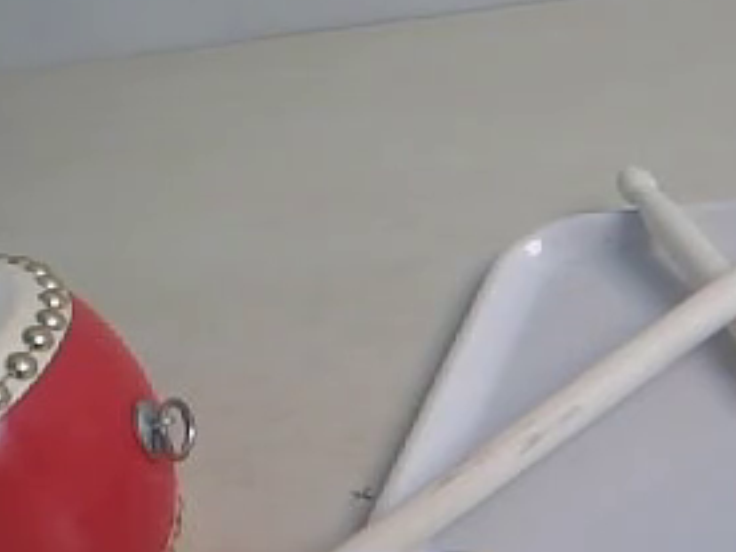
how far away is the spot at column 9, row 188 from the camera in this shot
796 mm
Can you tell if the spot at column 41, row 28 is more than 750 mm away from the camera? Return a boolean.
True
the camera and the spot at column 654, row 332 less than 1000 mm apart? Return a boolean.
True
Compare the depth of the spot at column 348, row 190 and the spot at column 654, row 201; which is closer to the camera?
The spot at column 654, row 201
